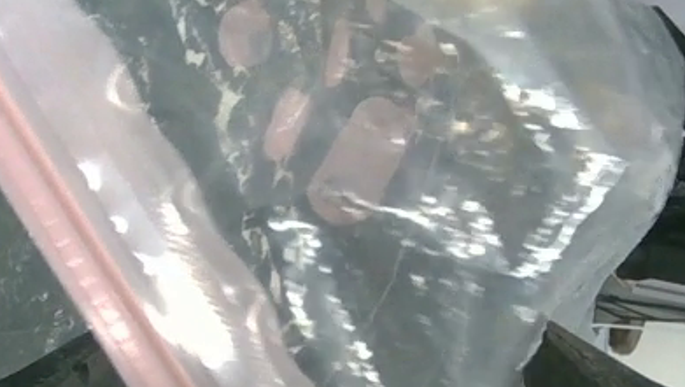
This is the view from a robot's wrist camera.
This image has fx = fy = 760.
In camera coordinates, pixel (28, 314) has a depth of 183 millimeters.
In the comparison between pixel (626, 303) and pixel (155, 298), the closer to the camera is pixel (155, 298).
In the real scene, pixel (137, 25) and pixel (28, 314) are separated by 79 millimeters, point to point.
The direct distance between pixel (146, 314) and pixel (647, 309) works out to 768 millimeters.
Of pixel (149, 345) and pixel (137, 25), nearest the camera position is pixel (149, 345).
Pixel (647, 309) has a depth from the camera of 769 millimeters.
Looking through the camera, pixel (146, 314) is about 87 millimeters away.
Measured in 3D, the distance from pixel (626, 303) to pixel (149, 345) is 760 millimeters.
